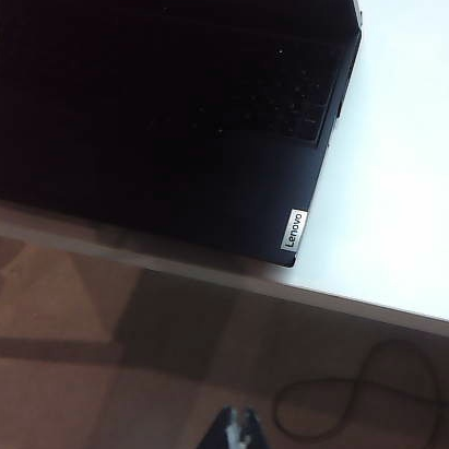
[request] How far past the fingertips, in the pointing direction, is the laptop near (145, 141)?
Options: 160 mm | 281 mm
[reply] 281 mm
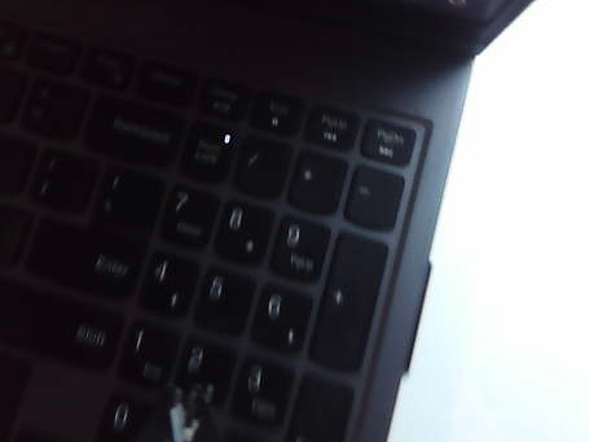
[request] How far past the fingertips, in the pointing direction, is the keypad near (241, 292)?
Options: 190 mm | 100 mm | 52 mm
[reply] 52 mm
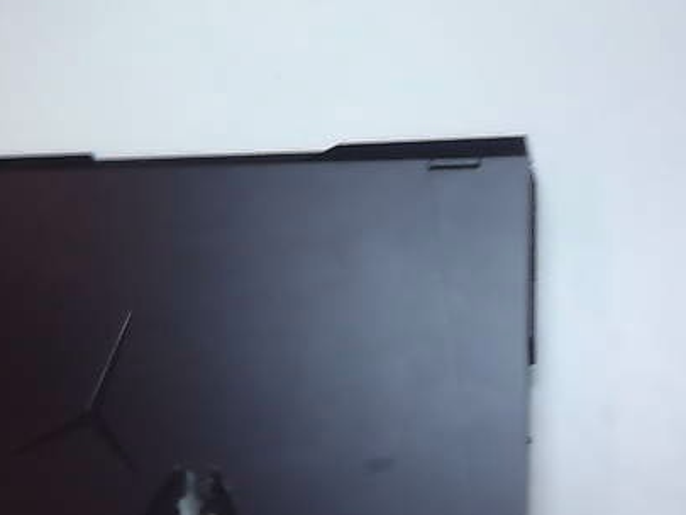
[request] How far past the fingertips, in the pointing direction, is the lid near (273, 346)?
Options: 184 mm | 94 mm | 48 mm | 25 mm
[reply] 184 mm
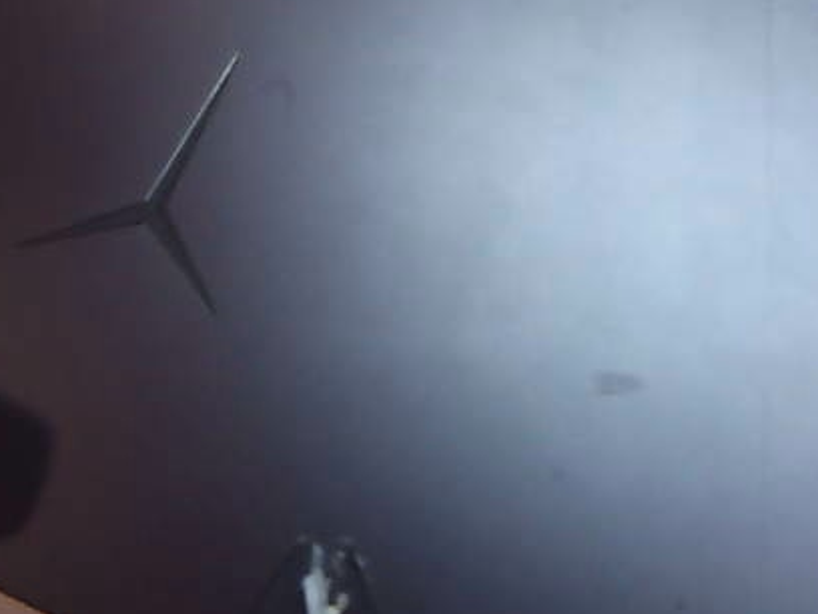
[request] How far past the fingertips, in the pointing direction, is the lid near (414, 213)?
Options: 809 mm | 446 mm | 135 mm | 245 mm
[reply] 135 mm
